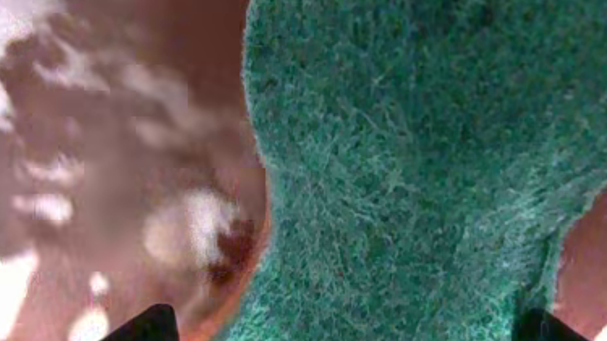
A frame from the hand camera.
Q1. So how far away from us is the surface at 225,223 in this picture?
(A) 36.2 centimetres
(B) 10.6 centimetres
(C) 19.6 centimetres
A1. B

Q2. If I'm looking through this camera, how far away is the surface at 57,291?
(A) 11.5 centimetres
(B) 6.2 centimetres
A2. A

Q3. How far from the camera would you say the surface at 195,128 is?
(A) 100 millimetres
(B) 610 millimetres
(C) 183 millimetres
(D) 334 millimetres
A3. A

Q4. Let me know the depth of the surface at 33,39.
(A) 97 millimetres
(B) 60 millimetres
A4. A

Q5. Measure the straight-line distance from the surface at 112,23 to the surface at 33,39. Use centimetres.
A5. 1.5 centimetres

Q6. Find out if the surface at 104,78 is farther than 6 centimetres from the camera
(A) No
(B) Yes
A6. B

